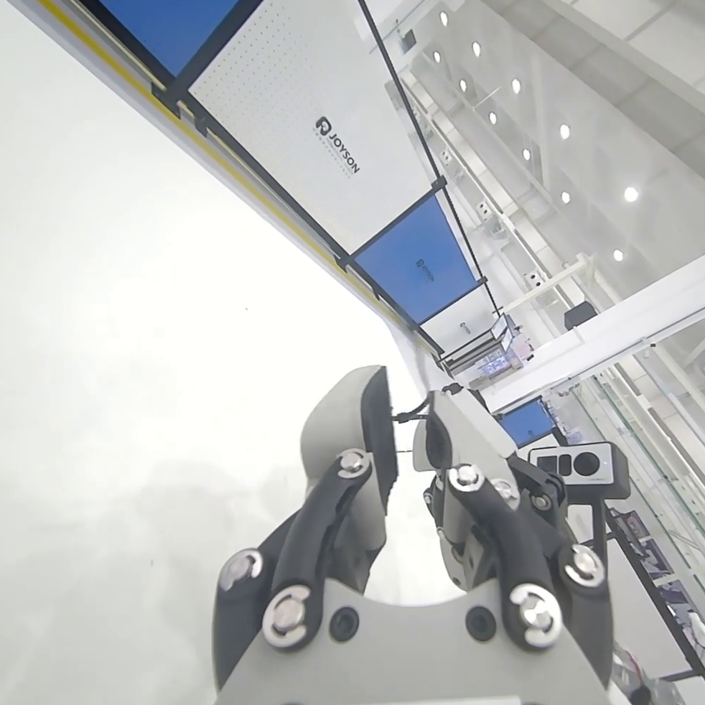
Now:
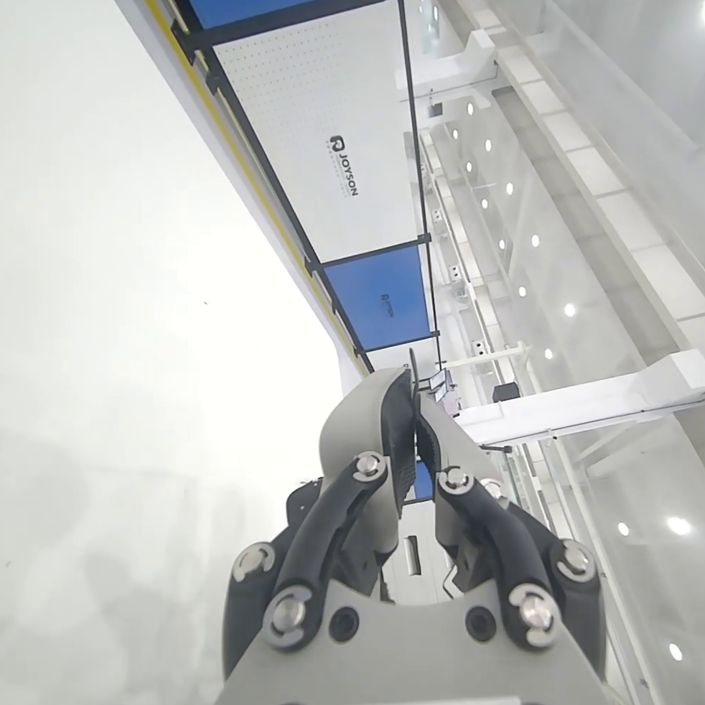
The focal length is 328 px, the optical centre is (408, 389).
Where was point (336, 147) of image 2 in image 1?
[323, 130]
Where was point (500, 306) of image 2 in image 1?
[545, 224]
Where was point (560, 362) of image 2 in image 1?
[635, 259]
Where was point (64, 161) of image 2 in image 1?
[69, 211]
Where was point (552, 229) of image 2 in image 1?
[581, 107]
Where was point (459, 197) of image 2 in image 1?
[463, 125]
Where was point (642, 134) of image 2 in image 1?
out of view
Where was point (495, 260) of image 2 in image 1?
[524, 175]
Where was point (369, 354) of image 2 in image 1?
[423, 326]
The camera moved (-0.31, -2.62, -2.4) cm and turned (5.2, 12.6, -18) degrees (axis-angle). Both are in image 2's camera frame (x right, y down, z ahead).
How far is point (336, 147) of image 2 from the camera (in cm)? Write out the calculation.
Match in image 1: (323, 130)
Lens distortion: small
With the camera's turn undone = (323, 130) rotated by (-5.2, -12.6, 18) degrees = (332, 139)
Disparity in y = 139 - 147 = -8 px, too small to triangulate
Depth: about 188.3 cm
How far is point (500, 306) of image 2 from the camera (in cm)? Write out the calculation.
Match in image 1: (545, 224)
Lens distortion: small
With the camera's turn undone = (545, 224) rotated by (-5.2, -12.6, 18) degrees = (498, 304)
Disparity in x = 498 - 500 = -2 px, too small to triangulate
Depth: about 564.6 cm
